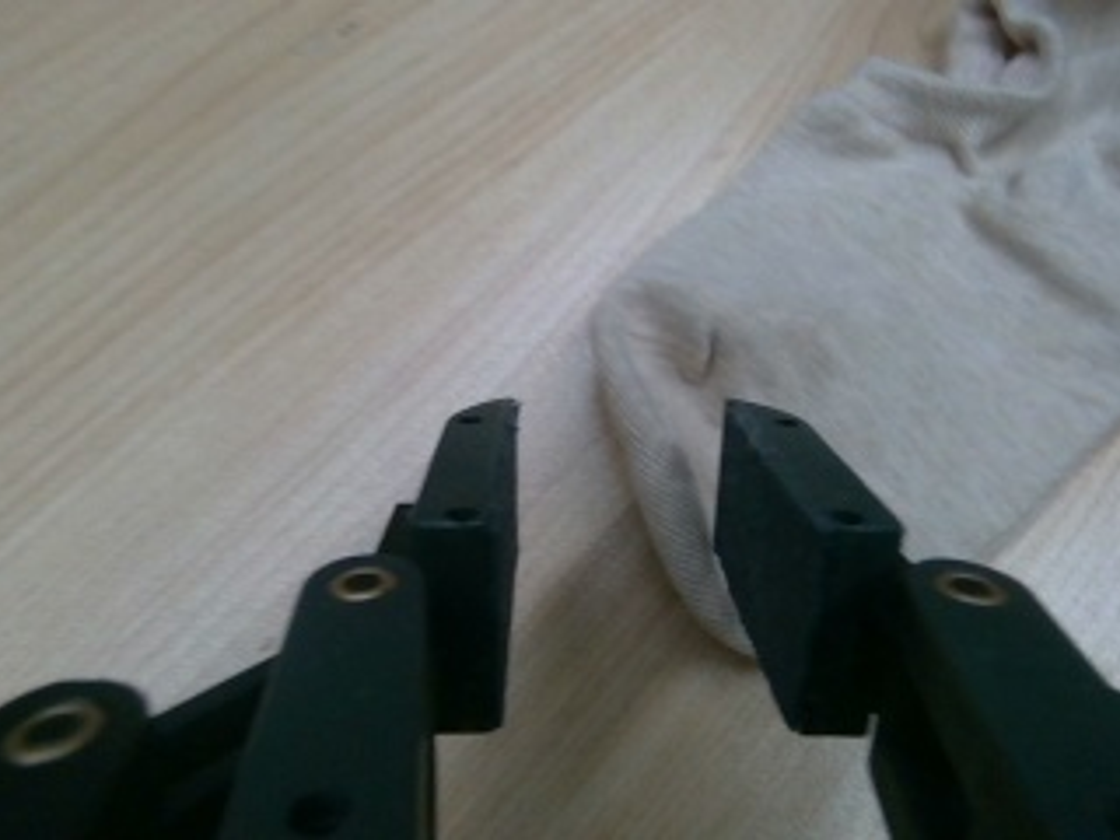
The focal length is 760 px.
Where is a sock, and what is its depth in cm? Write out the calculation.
Pixel: (946, 285)
Opposite edges: (806, 110), (1104, 435)
Size in the image = √((1104 − 806)² + (435 − 110)²) = 441 px
Real size ≈ 8.6 cm
Depth = focal length × real size ÷ size in the image = 760 × 8.6 ÷ 441 = 14.8 cm
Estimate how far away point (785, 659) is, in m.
0.078
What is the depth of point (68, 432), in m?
0.141
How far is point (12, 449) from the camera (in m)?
0.141
